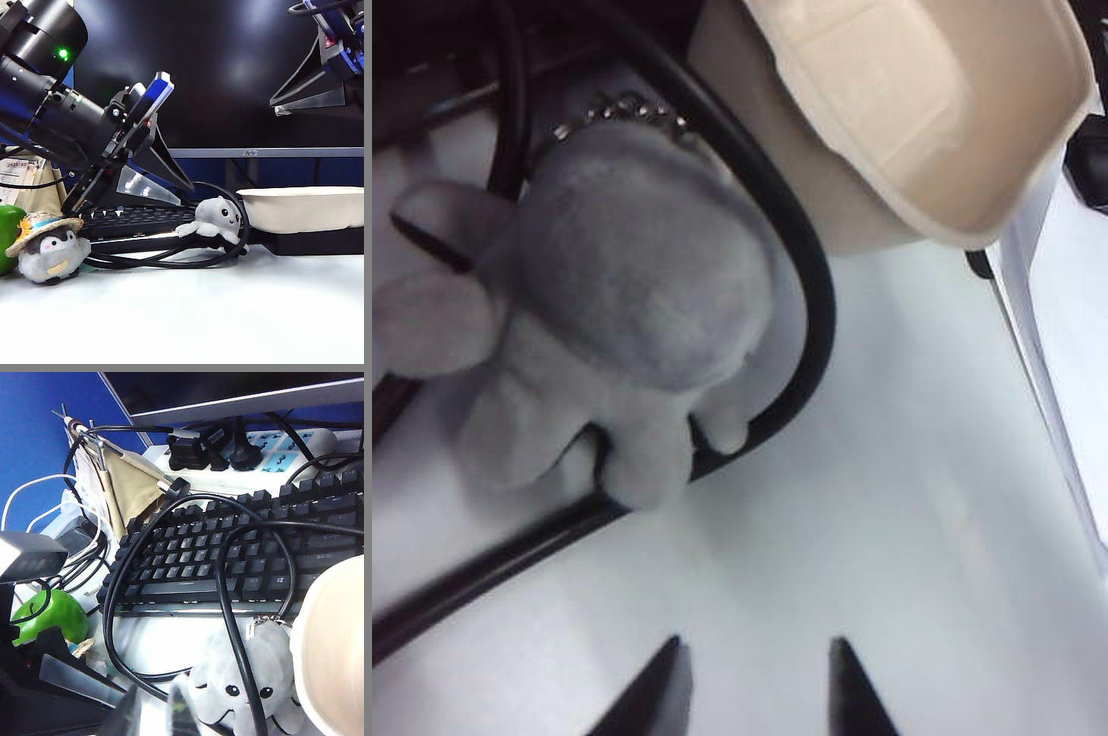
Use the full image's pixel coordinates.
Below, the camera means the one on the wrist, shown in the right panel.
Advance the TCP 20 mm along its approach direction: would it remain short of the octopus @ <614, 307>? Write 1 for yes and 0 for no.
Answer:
1
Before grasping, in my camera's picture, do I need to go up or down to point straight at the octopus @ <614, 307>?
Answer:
up
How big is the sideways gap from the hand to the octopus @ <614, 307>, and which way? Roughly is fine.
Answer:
left by 30 mm
